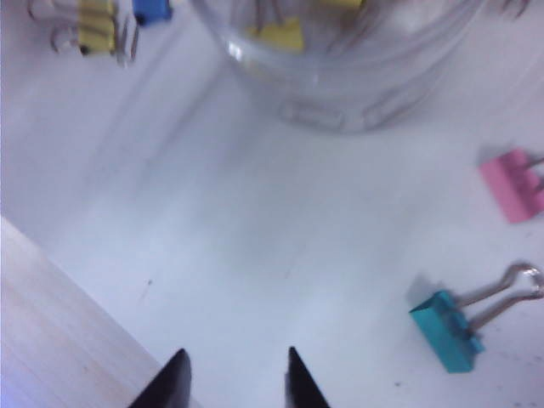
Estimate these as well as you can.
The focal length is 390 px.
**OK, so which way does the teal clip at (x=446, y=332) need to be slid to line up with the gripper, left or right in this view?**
left

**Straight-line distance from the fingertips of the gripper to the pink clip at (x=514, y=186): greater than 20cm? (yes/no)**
no

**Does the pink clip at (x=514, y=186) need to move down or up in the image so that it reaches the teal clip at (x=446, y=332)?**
down

